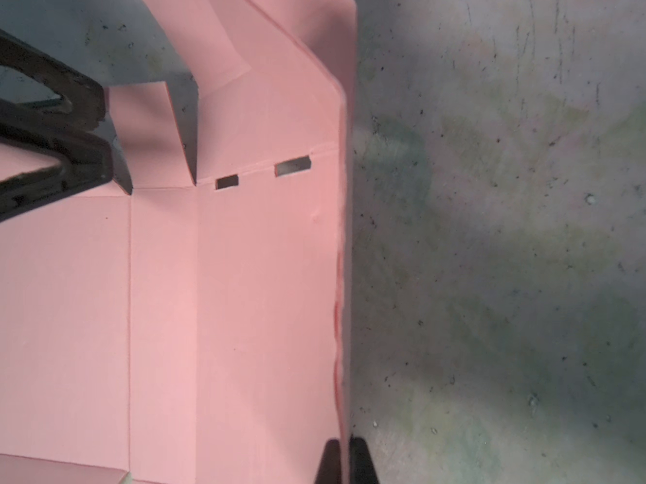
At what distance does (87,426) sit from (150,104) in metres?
0.16

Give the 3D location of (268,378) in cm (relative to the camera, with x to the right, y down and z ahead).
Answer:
(-2.1, 5.0, 12.7)

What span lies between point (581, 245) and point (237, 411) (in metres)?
0.17

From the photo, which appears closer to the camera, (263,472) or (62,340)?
(263,472)

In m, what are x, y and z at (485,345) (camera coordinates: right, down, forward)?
(0.077, 0.046, 0.148)

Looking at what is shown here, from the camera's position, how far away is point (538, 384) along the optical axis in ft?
0.47

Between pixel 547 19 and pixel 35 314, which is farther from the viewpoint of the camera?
pixel 35 314

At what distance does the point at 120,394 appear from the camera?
0.17 meters

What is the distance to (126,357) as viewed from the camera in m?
0.17

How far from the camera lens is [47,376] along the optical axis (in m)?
0.18

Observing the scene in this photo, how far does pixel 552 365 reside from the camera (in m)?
0.14

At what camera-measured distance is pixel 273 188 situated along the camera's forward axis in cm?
12.9

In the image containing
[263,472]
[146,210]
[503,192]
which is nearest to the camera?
[263,472]

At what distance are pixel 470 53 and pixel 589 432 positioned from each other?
17.4cm

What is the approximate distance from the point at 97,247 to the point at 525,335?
220mm

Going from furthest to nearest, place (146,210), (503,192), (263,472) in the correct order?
(146,210) → (503,192) → (263,472)

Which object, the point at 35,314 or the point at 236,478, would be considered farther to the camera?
the point at 35,314

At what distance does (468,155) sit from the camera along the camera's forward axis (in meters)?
0.16

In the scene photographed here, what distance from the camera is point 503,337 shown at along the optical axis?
0.15m

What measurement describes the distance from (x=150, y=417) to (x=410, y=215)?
6.49 inches

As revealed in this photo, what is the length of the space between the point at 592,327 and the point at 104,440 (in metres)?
0.25

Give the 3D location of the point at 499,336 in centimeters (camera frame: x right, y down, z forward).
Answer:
(8.3, 4.1, 14.7)

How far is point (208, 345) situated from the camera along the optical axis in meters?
0.16
